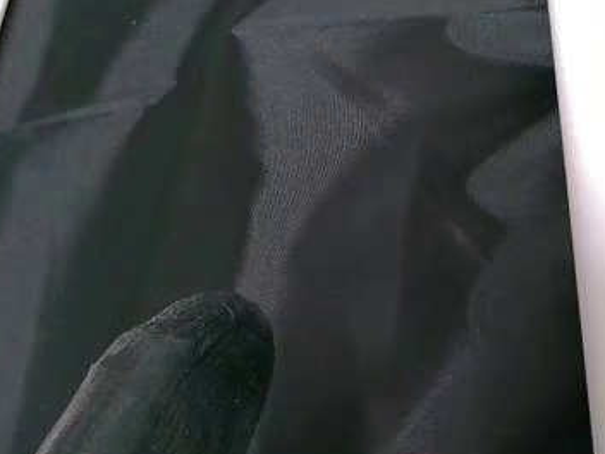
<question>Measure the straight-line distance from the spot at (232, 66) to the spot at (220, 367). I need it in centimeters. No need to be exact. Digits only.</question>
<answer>13</answer>
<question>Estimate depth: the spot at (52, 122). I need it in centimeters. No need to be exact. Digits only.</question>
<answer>21</answer>
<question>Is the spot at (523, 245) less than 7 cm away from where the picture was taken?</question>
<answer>No</answer>
